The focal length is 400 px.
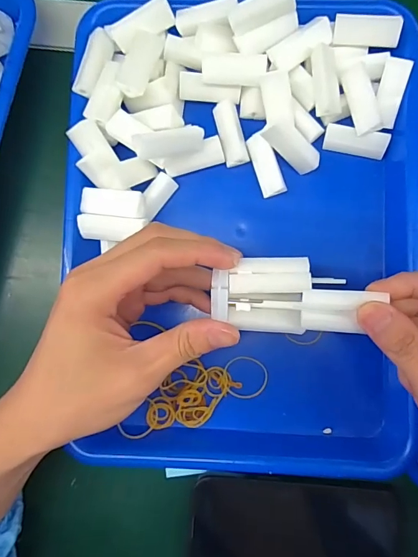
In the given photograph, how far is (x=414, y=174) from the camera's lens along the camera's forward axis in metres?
0.264

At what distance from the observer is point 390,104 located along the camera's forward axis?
0.272 meters

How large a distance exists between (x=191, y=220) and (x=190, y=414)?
142mm

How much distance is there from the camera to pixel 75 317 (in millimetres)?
210

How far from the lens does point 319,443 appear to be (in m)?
0.290

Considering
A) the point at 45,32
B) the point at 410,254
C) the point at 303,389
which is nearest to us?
the point at 410,254

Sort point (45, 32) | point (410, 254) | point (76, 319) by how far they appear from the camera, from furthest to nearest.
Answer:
point (45, 32)
point (410, 254)
point (76, 319)

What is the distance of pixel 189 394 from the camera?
29.8cm

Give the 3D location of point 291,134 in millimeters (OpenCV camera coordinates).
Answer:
(59, -103, 281)

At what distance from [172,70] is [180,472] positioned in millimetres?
300

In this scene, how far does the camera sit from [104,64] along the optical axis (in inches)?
11.45

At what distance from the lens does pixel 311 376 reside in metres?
0.288

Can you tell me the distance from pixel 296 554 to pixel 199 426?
0.230 m

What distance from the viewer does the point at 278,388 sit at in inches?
11.52

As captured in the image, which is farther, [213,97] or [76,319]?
[213,97]

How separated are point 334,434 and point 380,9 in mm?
303

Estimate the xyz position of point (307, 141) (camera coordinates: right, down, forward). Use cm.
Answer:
(7.3, -10.1, 28.8)

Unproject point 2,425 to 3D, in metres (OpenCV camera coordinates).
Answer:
(-0.113, 0.081, 0.238)

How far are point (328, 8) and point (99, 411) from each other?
30.1 centimetres

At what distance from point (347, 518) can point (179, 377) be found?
314mm

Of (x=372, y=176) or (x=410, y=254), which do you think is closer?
(x=410, y=254)

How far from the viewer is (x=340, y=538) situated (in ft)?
1.436
